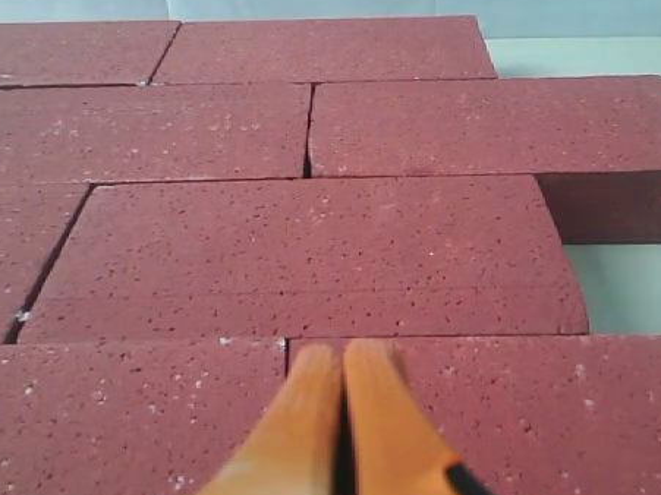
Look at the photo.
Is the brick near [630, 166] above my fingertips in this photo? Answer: yes
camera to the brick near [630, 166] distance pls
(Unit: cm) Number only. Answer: 39.5
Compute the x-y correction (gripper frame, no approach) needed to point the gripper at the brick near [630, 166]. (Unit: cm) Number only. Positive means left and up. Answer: (-15.7, -4.5)
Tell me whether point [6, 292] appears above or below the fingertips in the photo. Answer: above
